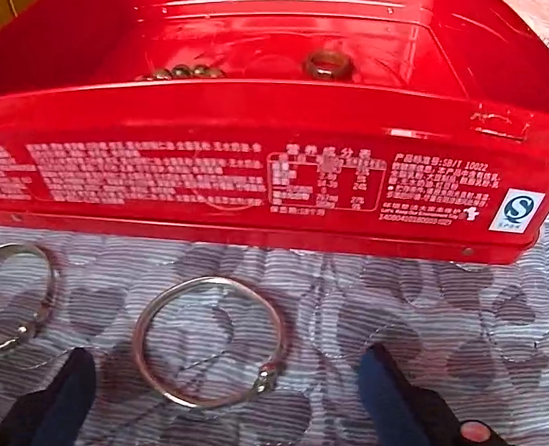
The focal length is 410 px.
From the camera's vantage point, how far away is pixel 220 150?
0.378 ft

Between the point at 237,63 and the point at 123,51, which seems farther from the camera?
the point at 123,51

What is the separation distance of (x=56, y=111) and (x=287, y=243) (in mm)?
89

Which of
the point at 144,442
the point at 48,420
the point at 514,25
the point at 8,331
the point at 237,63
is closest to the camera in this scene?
the point at 48,420

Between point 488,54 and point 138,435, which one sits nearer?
point 138,435

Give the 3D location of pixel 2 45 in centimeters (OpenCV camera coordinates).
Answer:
(-13.3, -9.3, 15.8)

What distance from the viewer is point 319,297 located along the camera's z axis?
0.136 meters

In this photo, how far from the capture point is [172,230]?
0.147 meters

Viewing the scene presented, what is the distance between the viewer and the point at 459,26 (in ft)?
0.705

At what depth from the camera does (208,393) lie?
4.49 inches

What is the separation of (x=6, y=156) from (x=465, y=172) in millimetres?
153

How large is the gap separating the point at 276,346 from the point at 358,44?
0.225 metres

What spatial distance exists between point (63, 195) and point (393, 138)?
11.5 centimetres

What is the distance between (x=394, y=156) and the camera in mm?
110

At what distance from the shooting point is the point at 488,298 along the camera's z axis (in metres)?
0.133

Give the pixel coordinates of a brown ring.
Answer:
(328,64)

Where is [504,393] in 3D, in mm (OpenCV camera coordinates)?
(77, 54, 109)

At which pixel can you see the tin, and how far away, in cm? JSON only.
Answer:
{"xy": [260, 181], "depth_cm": 12.3}

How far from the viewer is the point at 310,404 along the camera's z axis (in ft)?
0.368
